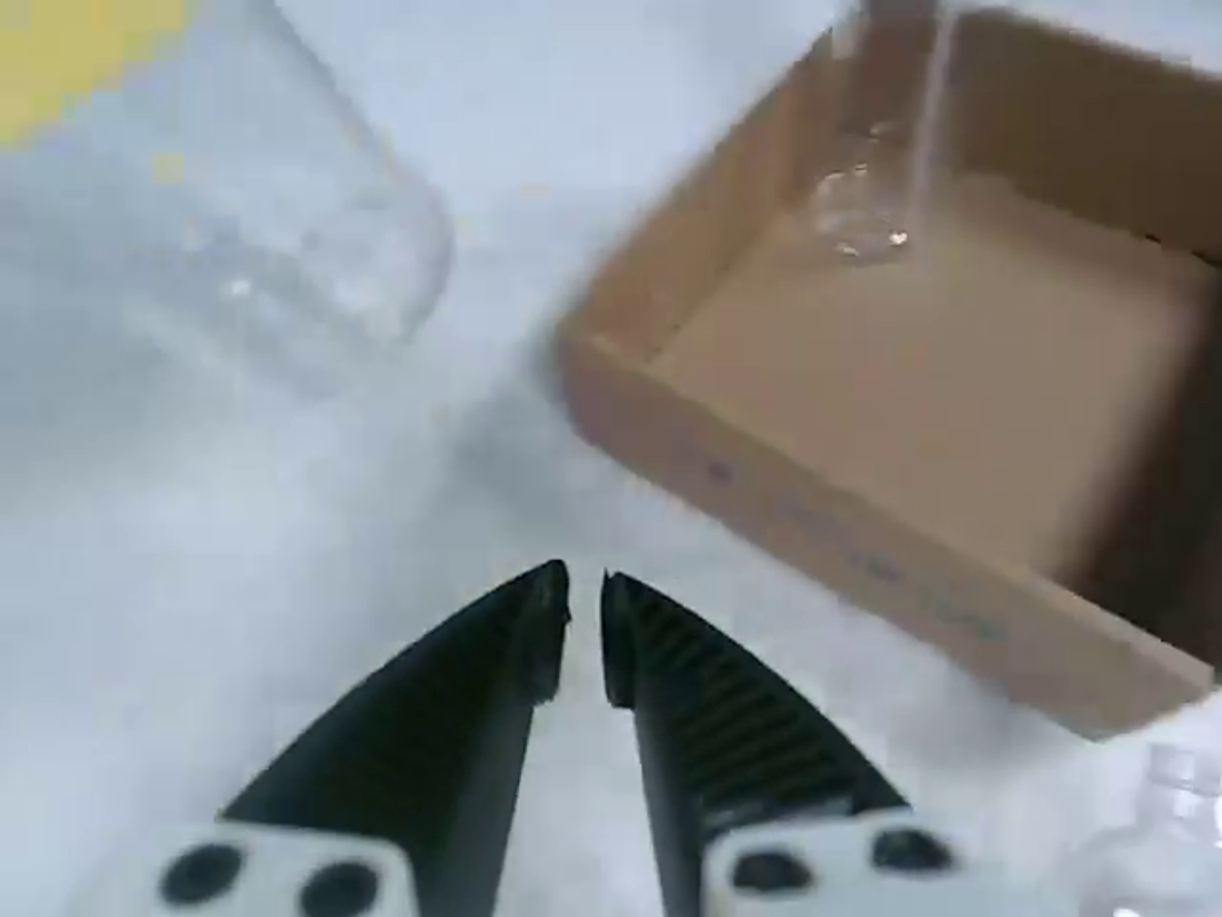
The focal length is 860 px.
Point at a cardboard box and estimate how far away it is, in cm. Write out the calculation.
Location: (969, 430)
Endpoints: (837, 589), (1154, 62)
Size in pixels = √((1154 − 837)² + (589 − 62)²) = 615 px
Real size ≈ 17.4 cm
Depth = focal length × real size / size in pixels = 860 × 17.4 / 615 = 24.3 cm
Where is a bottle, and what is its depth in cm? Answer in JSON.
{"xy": [1152, 868], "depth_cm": 18.9}
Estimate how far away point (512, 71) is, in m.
0.341
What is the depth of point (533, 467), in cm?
25.0
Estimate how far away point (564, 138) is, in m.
0.319
